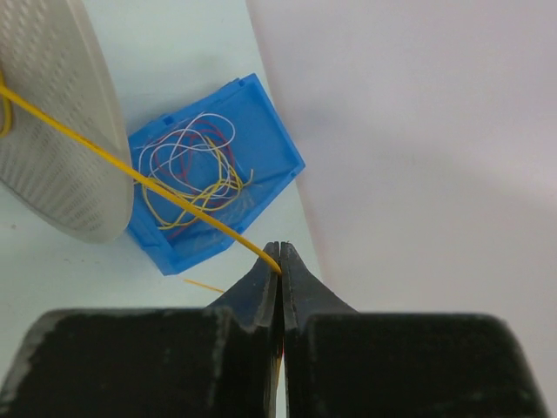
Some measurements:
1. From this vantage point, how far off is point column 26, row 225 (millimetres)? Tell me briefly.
Point column 26, row 225 sits about 337 millimeters away.
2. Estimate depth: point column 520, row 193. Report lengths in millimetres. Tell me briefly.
About 452 millimeters from the camera.
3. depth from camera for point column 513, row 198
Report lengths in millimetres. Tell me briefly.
458 millimeters.
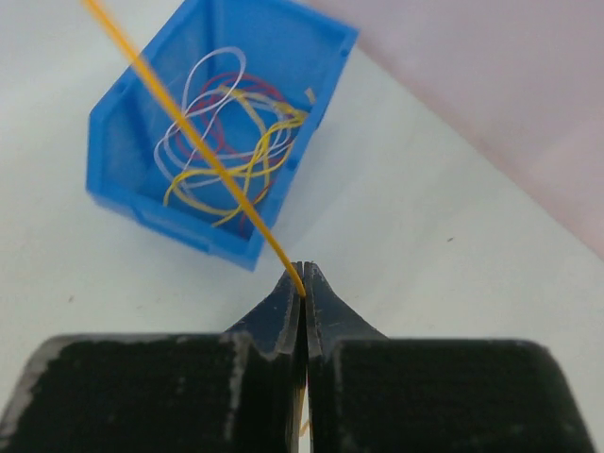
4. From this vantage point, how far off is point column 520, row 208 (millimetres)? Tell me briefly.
Point column 520, row 208 sits about 464 millimeters away.
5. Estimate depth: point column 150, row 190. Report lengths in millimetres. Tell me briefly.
About 360 millimeters from the camera.
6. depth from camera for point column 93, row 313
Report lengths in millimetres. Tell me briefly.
314 millimeters.
